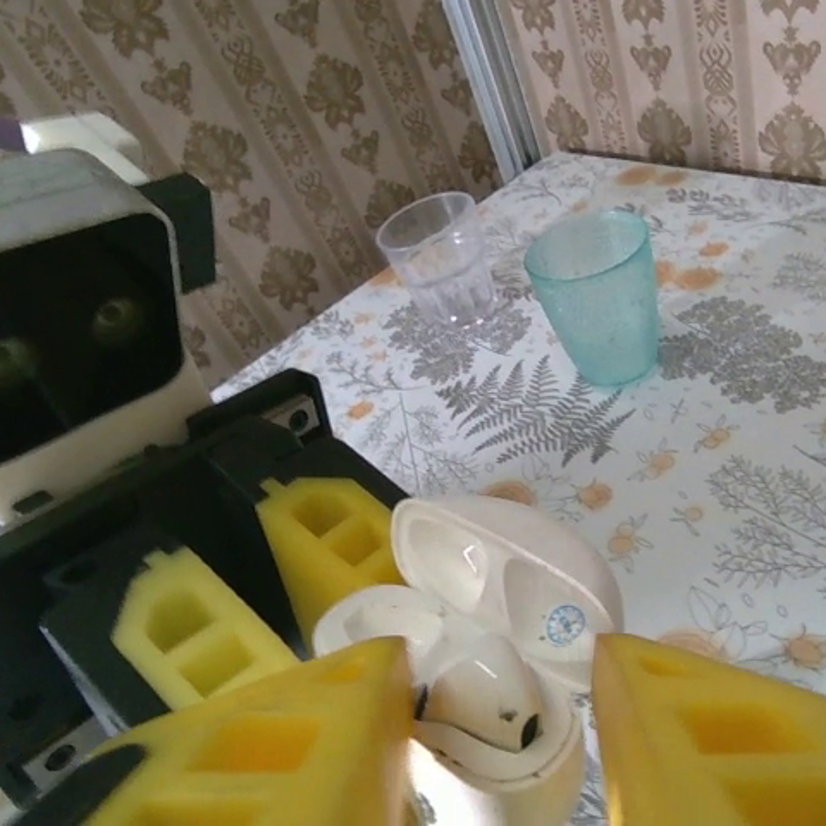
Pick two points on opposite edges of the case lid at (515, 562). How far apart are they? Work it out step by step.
Actual size ≈ 2.1 cm
Opposite edges: (477, 621), (547, 515)
Size in the image = √((547 − 477)² + (621 − 515)²) = 127 px
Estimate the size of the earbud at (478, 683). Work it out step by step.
Actual size ≈ 1.6 cm
Opposite edges: (441, 670), (543, 708)
Size in the image = √((543 − 441)² + (708 − 670)²) = 109 px
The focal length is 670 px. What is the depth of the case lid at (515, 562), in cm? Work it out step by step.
Distance from the camera = focal length × actual size ÷ size in the image = 670 × 2.1 ÷ 127 = 11.1 cm
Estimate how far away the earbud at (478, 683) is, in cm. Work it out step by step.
Distance from the camera = focal length × actual size ÷ size in the image = 670 × 1.6 ÷ 109 = 9.8 cm
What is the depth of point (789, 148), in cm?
56.9
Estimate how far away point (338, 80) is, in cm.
68.8
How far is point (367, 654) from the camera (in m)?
0.083
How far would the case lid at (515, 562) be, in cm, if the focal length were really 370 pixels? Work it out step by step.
Distance from the camera = focal length × actual size ÷ size in the image = 370 × 2.1 ÷ 127 = 6.1 cm
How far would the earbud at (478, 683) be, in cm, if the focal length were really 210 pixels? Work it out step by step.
Distance from the camera = focal length × actual size ÷ size in the image = 210 × 1.6 ÷ 109 = 3.1 cm
